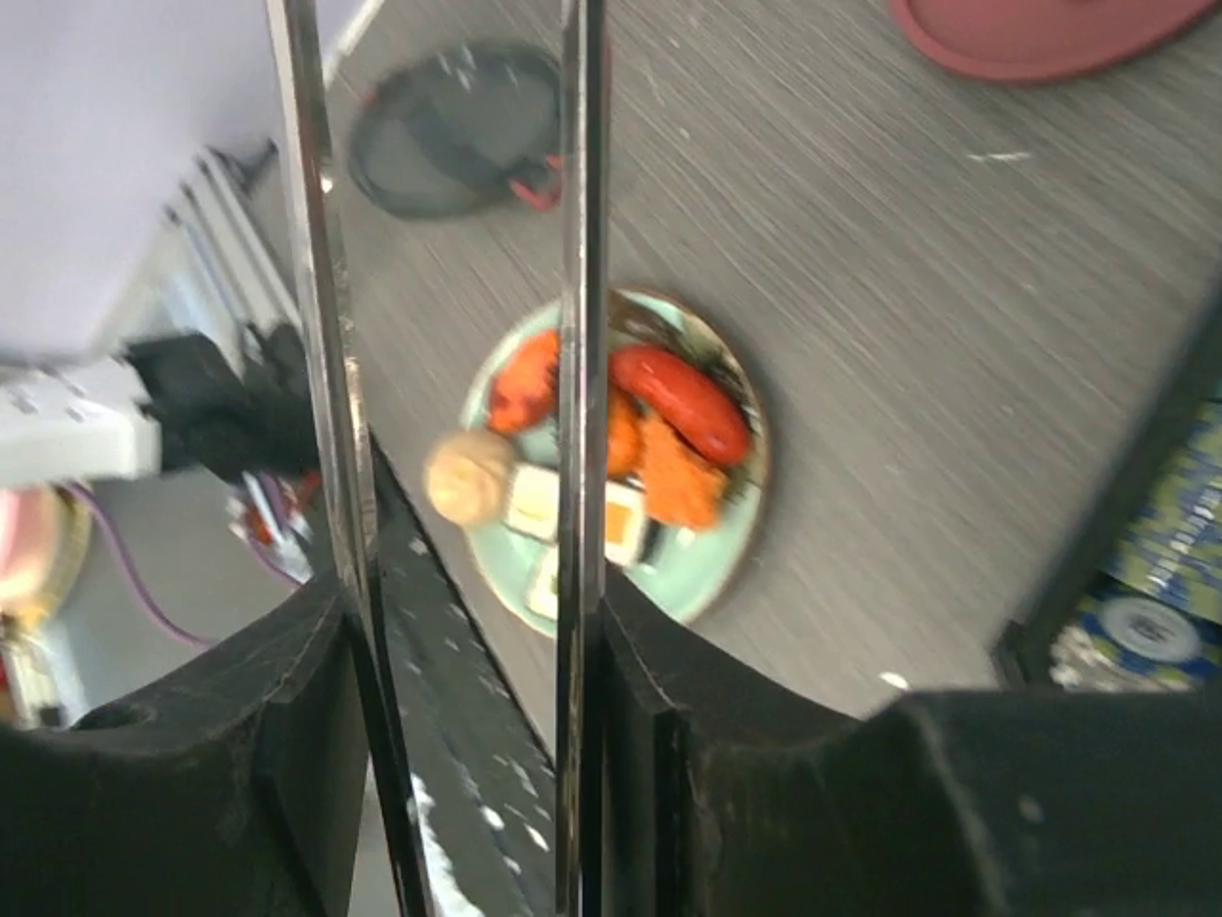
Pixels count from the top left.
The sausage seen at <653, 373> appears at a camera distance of 16.7 inches.
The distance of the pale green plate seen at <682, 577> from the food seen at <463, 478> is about 5.4 inches.
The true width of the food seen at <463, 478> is 2.1 inches.
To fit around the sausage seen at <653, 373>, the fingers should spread 1.2 inches.
